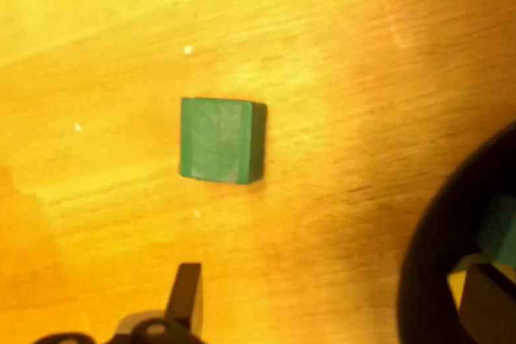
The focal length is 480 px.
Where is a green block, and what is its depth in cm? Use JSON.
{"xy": [223, 124], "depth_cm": 23.4}
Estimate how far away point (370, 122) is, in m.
0.240
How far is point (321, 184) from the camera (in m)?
0.255
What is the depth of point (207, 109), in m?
0.234
